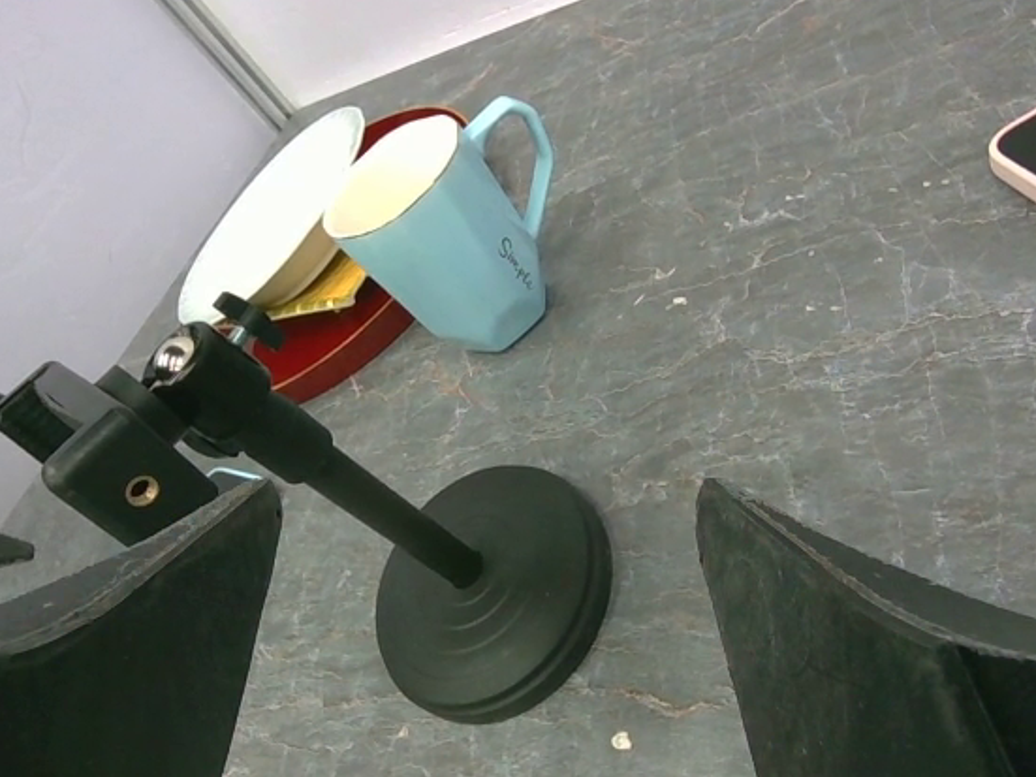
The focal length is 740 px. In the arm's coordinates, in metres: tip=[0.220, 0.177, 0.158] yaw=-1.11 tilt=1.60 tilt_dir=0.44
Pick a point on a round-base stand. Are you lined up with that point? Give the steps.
Round-base stand: pixel (482, 651)
Going straight down, the gripper lands at: (727, 713)
Offset right in the picture ≈ -0.085 m
Offset up in the picture ≈ 0.036 m
Picture right, in the arm's axes = (cos(yaw), sin(yaw)) = (cos(-1.11), sin(-1.11)) = (0.445, -0.896)
Picture up, in the arm's axes = (-sin(yaw), cos(yaw)) = (0.896, 0.445)
Move = offset right · picture right + offset up · picture up = -0.085 · (0.445, -0.896) + 0.036 · (0.896, 0.445) = (-0.006, 0.092) m
Goal = tip + move = (0.220, 0.177) + (-0.006, 0.092) = (0.214, 0.269) m
Distance to move = √((-0.006)² + 0.092²) = 0.092 m
Lined up (within 0.02 m)? 0.092 ≥ 0.02, so no
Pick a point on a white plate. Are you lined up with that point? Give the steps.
White plate: pixel (284, 260)
Going straight down, the gripper lands at: (727, 713)
Offset right in the picture ≈ -0.199 m
Offset up in the picture ≈ 0.299 m
Picture right, in the arm's axes = (cos(yaw), sin(yaw)) = (cos(-1.11), sin(-1.11)) = (0.445, -0.896)
Picture up, in the arm's axes = (-sin(yaw), cos(yaw)) = (0.896, 0.445)
Move = offset right · picture right + offset up · picture up = -0.199 · (0.445, -0.896) + 0.299 · (0.896, 0.445) = (0.179, 0.311) m
Goal = tip + move = (0.220, 0.177) + (0.179, 0.311) = (0.399, 0.488) m
Distance to move = √(0.179² + 0.311²) = 0.359 m
Lined up (within 0.02 m)? 0.359 ≥ 0.02, so no
